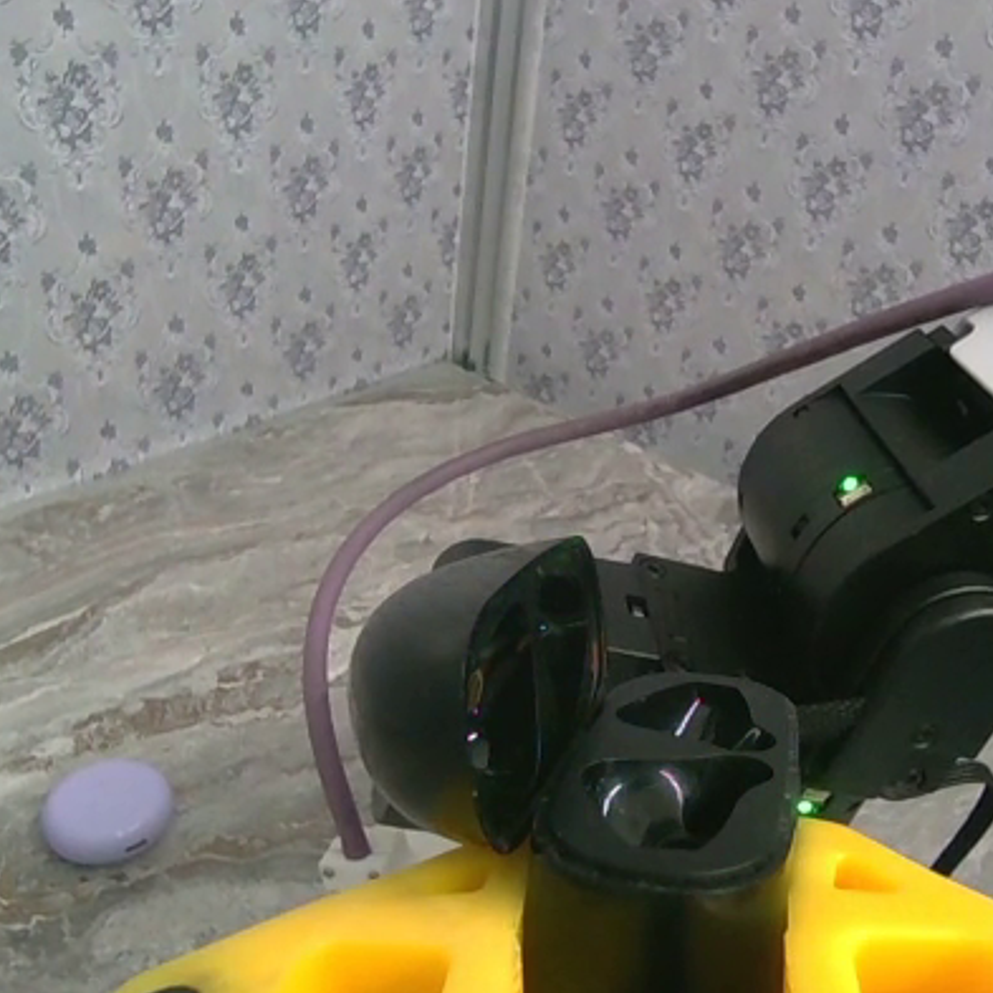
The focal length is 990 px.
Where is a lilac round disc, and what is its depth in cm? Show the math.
Position in the image: (109, 807)
Endpoints: (107, 761), (107, 862)
Span in the image = 862 - 761 = 101 px
Physical span ~ 4.4 cm
Depth = focal length * physical span / span in the image = 990 * 4.4 / 101 = 43.1 cm
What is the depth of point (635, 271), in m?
0.863
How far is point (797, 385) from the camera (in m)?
0.809
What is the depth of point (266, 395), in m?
0.788
